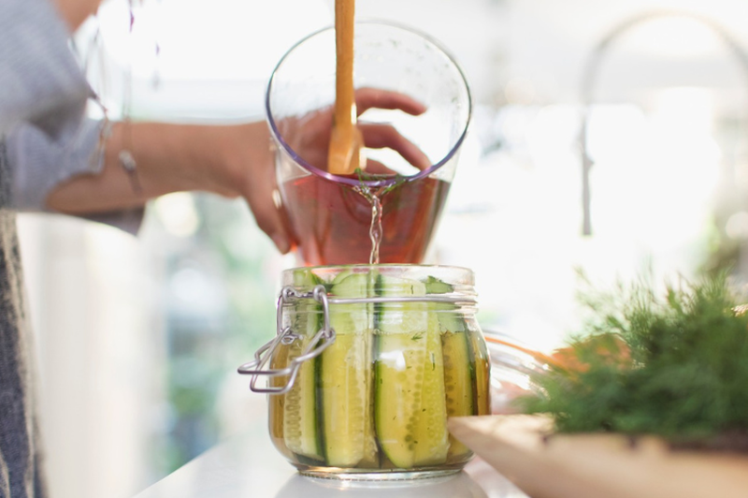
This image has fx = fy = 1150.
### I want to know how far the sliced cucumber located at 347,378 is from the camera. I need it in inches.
about 21.3 inches

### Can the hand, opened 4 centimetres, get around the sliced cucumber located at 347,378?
yep

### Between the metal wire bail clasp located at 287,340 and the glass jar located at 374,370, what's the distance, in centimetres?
about 5.1 centimetres

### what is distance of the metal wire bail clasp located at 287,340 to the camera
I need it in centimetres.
about 56.9 centimetres

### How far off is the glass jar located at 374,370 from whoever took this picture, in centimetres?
about 54.4 centimetres

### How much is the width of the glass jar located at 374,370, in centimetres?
about 11.3 centimetres

